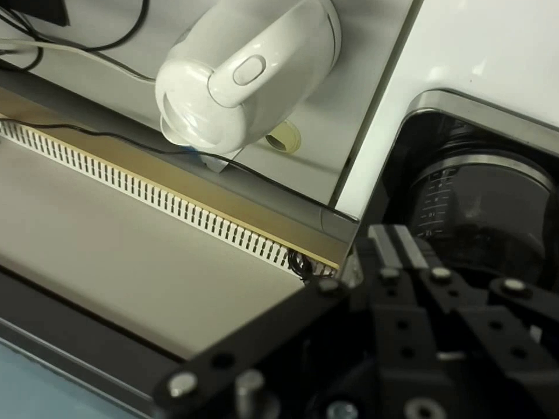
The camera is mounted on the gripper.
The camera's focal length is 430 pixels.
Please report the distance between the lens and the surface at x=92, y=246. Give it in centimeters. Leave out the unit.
69.1
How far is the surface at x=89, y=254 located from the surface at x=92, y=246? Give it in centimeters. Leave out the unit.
1.5
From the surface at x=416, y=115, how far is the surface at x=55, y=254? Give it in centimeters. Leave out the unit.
57.0
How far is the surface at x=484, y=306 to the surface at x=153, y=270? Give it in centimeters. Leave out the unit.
62.0
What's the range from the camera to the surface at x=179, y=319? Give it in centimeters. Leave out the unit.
62.1
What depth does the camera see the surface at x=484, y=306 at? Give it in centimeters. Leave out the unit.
10.4
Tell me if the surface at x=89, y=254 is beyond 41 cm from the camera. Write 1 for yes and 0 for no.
1
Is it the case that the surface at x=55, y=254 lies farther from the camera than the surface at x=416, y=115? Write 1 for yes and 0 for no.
1
